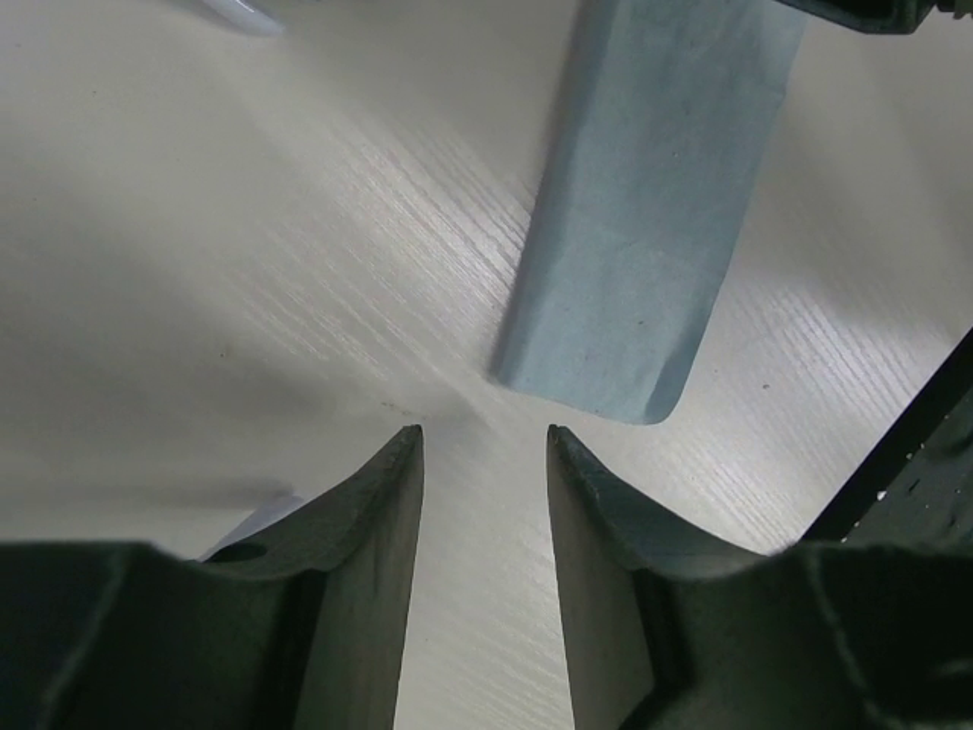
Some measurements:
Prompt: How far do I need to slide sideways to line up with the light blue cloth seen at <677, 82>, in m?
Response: right: 0.058

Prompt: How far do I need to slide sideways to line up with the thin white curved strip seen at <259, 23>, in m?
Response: left: 0.051

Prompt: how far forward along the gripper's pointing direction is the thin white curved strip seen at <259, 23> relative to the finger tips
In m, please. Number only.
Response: 0.066

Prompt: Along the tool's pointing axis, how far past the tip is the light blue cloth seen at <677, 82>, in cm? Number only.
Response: 9.5

